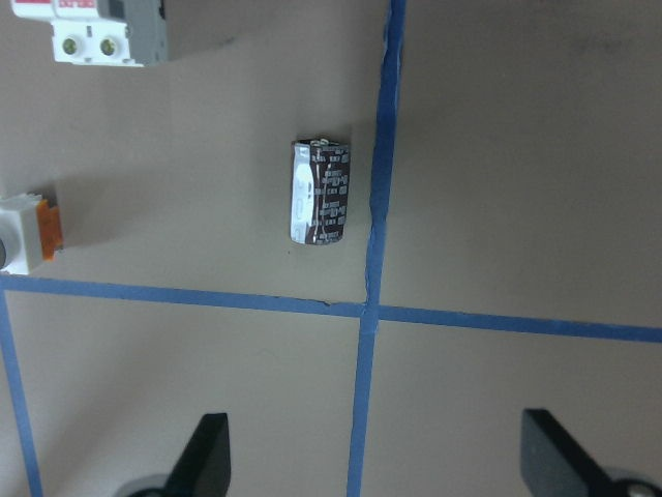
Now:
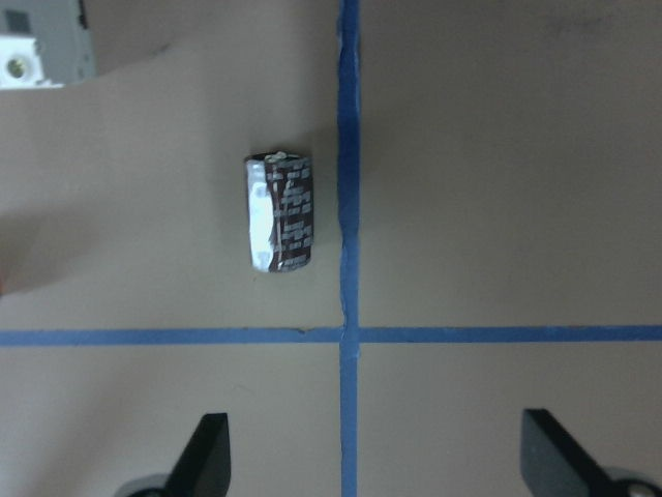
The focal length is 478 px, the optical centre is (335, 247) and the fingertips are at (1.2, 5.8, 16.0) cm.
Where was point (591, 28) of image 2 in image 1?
[611, 50]
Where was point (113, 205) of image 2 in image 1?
[169, 175]
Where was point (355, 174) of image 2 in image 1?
[388, 165]
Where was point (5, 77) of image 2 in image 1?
[99, 53]
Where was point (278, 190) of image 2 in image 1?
[320, 171]
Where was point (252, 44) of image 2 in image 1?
[307, 42]
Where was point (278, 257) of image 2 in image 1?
[314, 231]
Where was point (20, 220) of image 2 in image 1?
[86, 182]
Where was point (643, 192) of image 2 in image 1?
[651, 201]
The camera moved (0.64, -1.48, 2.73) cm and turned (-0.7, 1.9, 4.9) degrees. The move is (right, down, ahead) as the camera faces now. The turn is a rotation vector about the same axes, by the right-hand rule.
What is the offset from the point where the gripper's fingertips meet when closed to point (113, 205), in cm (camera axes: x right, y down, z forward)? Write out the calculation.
In image 1: (169, 175)
Lens distortion: small
Corrected for the turn = (169, 175) rotated by (0.7, -1.9, -4.9) degrees = (145, 183)
Disparity in x = 145 − 113 = 32 px
Pixels from centre = 145 − 335 = -190 px
Depth = (focal length × move right − pixels from centre × move ahead) ÷ disparity = (478 × 0.64 − (-190) × 2.73) ÷ 32 = (305.92 − (-518.7)) ÷ 32 = 824.62 ÷ 32 = 25.8 cm
Right of the camera = (x − centre x) × depth ÷ focal length = (113 − 335) × 25.8 ÷ 478 = -12.0 cm
Down from the camera = (y − centre y) × depth ÷ focal length = (205 − 247) × 25.8 ÷ 478 = -2.3 cm
From the fingertips = (right, down, depth) − fingertips = (-12.0, -2.3, 25.8) − (1.2, 5.8, 16.0) = (-13.2, -8.1, 9.8) cm
Between the fingers? no
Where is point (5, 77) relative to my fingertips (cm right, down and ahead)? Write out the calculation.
In image 1: (99, 53)
Lens distortion: small
Corrected for the turn = (99, 53) rotated by (0.7, -1.9, -4.9) degrees = (61, 65)
Disparity in x = 61 − 5 = 56 px
Pixels from centre = 61 − 335 = -274 px
Depth = (focal length × move right − pixels from centre × move ahead) ÷ disparity = (478 × 0.64 − (-274) × 2.73) ÷ 56 = (305.92 − (-748.02)) ÷ 56 = 1053.94 ÷ 56 = 18.8 cm
Right of the camera = (x − centre x) × depth ÷ focal length = (5 − 335) × 18.8 ÷ 478 = -13.0 cm
Down from the camera = (y − centre y) × depth ÷ focal length = (77 − 247) × 18.8 ÷ 478 = -6.7 cm
From the fingertips = (right, down, depth) − fingertips = (-13.0, -6.7, 18.8) − (1.2, 5.8, 16.0) = (-14.2, -12.5, 2.8) cm
Between the fingers? no
